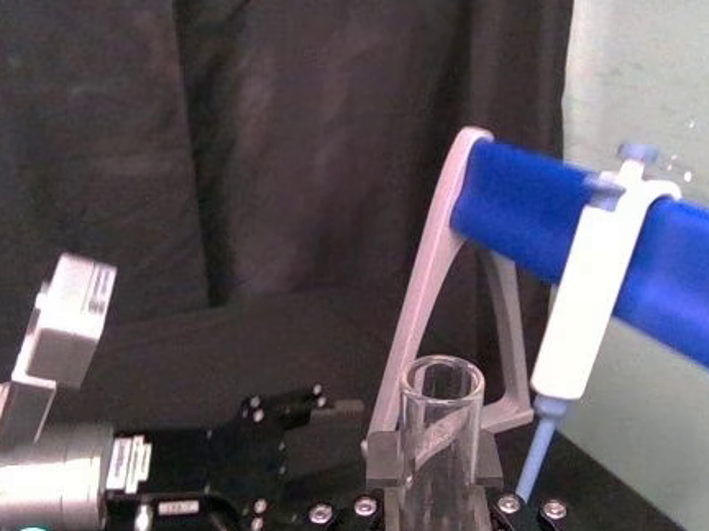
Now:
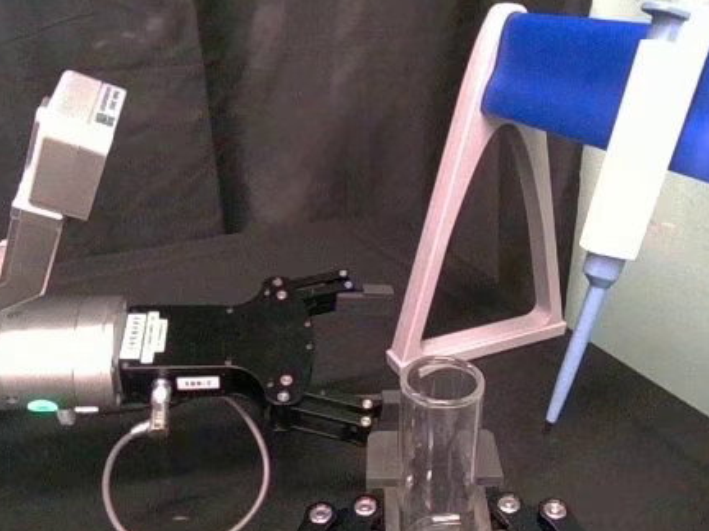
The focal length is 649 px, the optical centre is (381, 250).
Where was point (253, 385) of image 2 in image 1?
[230, 510]
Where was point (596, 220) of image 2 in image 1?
[545, 361]
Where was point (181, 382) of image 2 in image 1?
[163, 507]
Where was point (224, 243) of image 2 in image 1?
[209, 318]
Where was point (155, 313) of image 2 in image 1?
[139, 438]
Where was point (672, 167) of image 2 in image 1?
[615, 315]
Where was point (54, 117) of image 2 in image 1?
[53, 304]
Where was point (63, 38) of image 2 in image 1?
[56, 124]
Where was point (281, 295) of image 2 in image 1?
[257, 416]
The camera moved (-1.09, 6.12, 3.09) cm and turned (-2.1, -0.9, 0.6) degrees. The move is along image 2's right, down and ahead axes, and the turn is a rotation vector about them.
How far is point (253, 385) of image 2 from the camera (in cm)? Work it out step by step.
Match in image 1: (230, 510)
Lens distortion: small
Corrected for the turn = (230, 510) rotated by (2.1, 0.9, -0.6) degrees = (245, 483)
Disparity in y = 483 - 385 = 98 px
Pixels from centre = 483 - 250 = 233 px
Depth = (focal length × move down - pixels from centre × move ahead) / disparity = (649 × 6.12 - 233 × 3.09) / 98 = (3971.88 - 719.97) / 98 = 3251.91 / 98 = 33.2 cm
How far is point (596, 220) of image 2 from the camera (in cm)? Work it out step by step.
Match in image 1: (545, 361)
Lens distortion: small
Corrected for the turn = (545, 361) rotated by (2.1, 0.9, -0.6) degrees = (556, 335)
Disparity in y = 335 - 220 = 115 px
Pixels from centre = 335 - 250 = 85 px
Depth = (focal length × move down - pixels from centre × move ahead) / disparity = (649 × 6.12 - 85 × 3.09) / 115 = (3971.88 - 262.65) / 115 = 3709.23 / 115 = 32.3 cm
